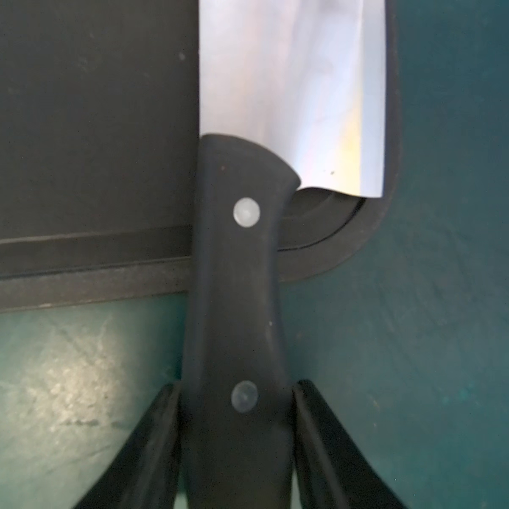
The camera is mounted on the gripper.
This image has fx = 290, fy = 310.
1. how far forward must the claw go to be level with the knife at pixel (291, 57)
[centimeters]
approx. 5.1 centimeters
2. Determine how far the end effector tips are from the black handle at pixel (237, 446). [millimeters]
approx. 18 millimeters
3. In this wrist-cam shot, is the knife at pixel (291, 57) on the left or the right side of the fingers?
right
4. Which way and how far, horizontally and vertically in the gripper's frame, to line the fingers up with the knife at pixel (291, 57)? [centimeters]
right: 2.0 centimeters / up: 9.8 centimeters
